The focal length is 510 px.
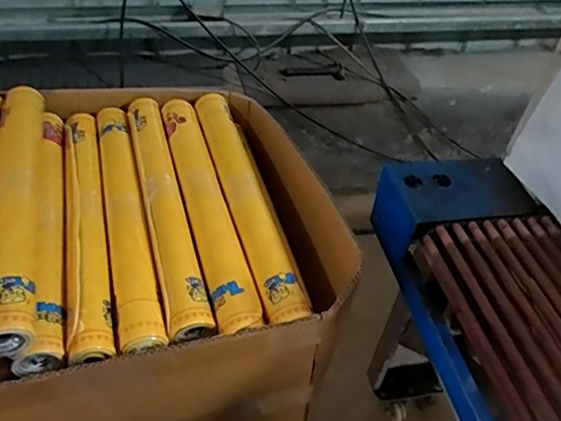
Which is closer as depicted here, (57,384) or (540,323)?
(57,384)

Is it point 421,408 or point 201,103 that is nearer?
point 201,103

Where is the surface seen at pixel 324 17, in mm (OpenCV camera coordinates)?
(132, -585, 1547)

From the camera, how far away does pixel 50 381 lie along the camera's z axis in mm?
542

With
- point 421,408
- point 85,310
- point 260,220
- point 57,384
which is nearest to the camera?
point 57,384

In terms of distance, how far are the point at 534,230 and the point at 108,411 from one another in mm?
631

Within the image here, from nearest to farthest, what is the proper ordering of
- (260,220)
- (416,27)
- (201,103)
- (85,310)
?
(85,310) → (260,220) → (201,103) → (416,27)

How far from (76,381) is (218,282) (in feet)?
0.731

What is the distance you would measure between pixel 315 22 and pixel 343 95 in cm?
23.0

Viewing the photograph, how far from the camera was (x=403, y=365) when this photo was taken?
4.021 ft

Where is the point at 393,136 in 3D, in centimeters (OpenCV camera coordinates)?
(36.9, -24.2, 167.3)

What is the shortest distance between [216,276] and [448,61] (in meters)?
1.391

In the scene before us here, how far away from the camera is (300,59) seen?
5.415 ft

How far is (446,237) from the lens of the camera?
72.5 cm

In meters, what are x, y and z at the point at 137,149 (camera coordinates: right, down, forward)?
(-0.247, -0.106, 0.884)

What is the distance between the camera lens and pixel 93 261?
0.709 m

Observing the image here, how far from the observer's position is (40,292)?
64.8 centimetres

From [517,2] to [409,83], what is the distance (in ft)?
1.542

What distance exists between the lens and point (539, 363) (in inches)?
23.58

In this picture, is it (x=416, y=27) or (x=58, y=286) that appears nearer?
(x=58, y=286)

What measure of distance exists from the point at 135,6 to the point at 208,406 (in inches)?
45.81

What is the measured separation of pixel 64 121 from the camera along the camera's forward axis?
94.6 cm

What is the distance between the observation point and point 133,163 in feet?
2.814
